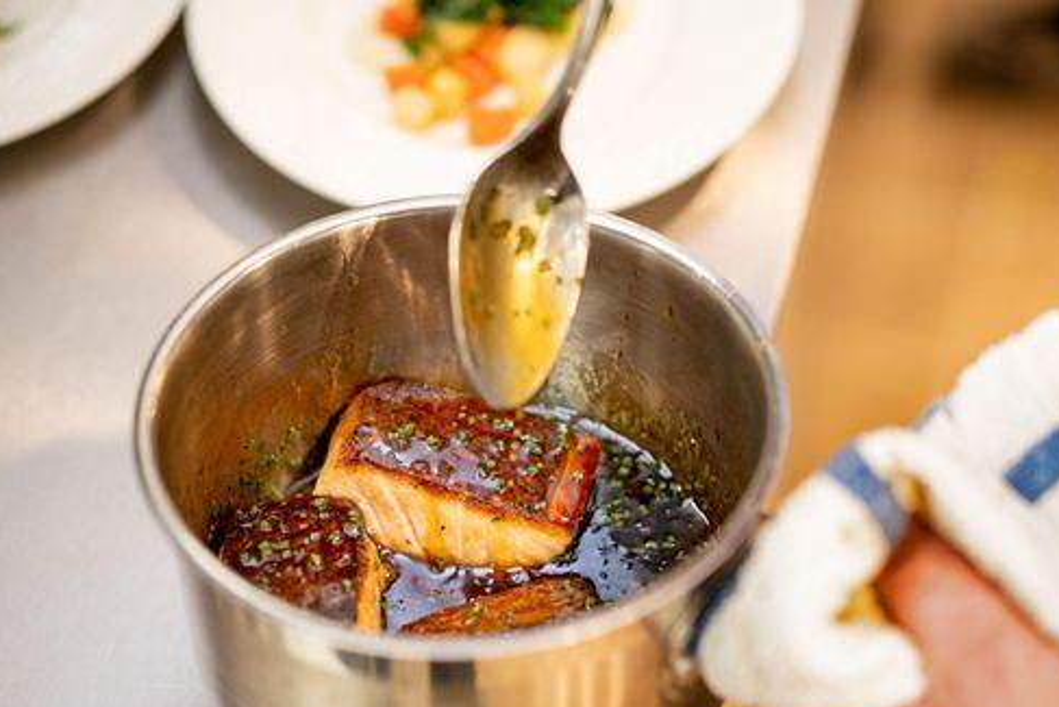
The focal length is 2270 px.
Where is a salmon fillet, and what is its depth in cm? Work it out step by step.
Position in the image: (459, 475)
Endpoints: (329, 449), (586, 503)
Size in pixels = √((586 − 329)² + (503 − 449)²) = 263 px
Real size ≈ 7.4 cm
Distance = focal length × real size ÷ size in pixels = 2270 × 7.4 ÷ 263 = 63.9 cm
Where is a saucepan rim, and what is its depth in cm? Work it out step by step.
Position in the image: (462, 647)
Endpoints: (135, 457), (775, 477)
Size in pixels = √((775 − 135)² + (477 − 457)²) = 640 px
Real size ≈ 14.6 cm
Distance = focal length × real size ÷ size in pixels = 2270 × 14.6 ÷ 640 = 51.8 cm
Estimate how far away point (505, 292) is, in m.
0.63
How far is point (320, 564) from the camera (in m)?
0.59
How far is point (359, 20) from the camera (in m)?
0.87
